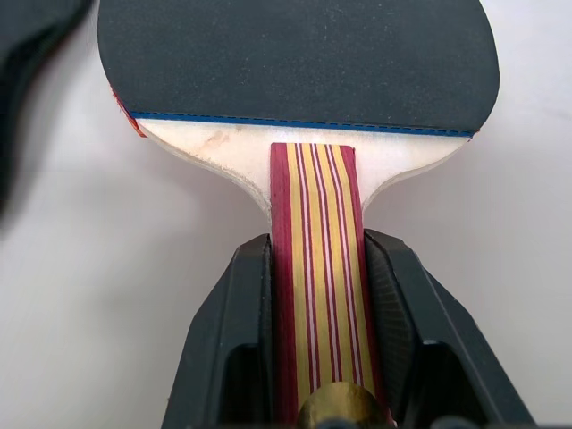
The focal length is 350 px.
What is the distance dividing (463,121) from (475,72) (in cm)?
2.1

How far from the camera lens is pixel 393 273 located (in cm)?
7.0

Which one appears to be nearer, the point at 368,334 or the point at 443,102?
the point at 368,334

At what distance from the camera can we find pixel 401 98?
11.5cm

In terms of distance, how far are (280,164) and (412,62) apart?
6.3 cm

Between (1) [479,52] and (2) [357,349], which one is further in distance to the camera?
(1) [479,52]

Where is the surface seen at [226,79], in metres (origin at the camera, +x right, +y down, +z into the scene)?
(-0.017, -0.042, 0.108)

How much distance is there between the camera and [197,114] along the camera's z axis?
105 millimetres

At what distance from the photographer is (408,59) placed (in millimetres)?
119

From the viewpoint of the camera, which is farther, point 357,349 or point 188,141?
point 188,141

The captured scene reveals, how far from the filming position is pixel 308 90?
111 millimetres

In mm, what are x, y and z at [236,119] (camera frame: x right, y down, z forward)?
(-14, -29, 106)

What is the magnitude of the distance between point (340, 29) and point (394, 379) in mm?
106

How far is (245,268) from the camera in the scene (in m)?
0.072

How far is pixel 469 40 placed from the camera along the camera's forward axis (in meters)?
0.126

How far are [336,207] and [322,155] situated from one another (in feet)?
0.058

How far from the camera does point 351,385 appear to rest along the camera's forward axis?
2.78 inches

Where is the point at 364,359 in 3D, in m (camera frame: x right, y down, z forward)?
(0.017, 0.030, 0.074)

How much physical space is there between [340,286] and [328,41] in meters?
0.082

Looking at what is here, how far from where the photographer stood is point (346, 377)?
0.236ft

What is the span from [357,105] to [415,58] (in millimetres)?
30
